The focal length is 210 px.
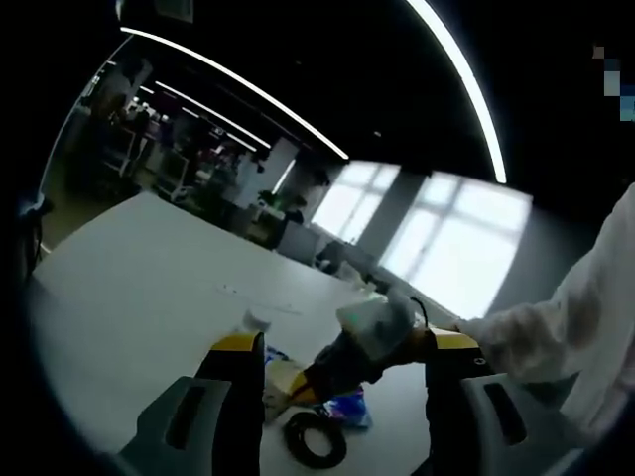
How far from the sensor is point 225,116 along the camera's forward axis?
13.069 ft

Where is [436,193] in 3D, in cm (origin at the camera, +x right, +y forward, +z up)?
(146.6, 289.0, 77.0)

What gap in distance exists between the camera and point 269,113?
430.2 centimetres

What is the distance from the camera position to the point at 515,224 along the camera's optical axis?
1.89 m

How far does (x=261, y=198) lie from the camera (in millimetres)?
3523

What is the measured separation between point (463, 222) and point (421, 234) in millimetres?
653

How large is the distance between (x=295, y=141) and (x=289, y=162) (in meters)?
0.63

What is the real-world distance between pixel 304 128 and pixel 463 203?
13.481 ft

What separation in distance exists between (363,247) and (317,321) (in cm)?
289.9

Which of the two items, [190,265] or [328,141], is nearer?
[190,265]

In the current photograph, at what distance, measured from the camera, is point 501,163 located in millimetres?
1707

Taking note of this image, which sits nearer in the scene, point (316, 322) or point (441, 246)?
point (316, 322)

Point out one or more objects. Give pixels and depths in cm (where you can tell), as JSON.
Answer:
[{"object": "black cable ring", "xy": [314, 438]}, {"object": "packet", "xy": [346, 408], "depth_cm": 32.0}, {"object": "bottle", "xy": [371, 321], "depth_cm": 20.6}, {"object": "cup", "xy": [281, 383], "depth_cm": 23.5}]

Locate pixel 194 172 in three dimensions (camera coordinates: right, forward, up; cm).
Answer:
(-190.7, 218.6, 96.2)

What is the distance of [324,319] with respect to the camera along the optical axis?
0.72 m

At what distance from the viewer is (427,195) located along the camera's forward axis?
3.00 meters

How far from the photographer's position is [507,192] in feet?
6.76
